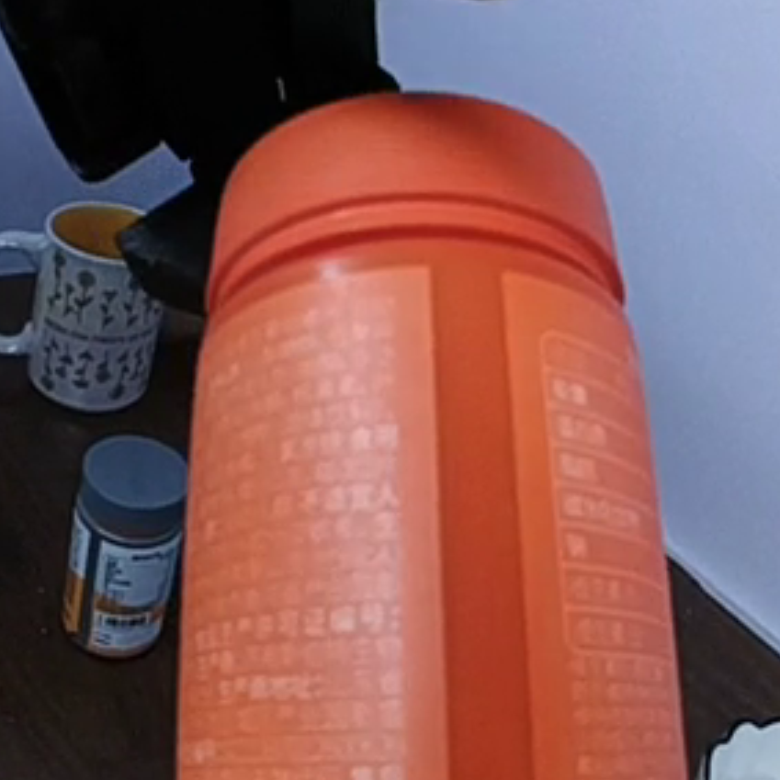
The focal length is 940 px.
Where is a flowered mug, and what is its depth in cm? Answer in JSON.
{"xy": [86, 343], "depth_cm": 57.0}
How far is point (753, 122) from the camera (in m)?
0.627
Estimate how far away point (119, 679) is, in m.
0.436
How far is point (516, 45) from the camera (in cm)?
76.3
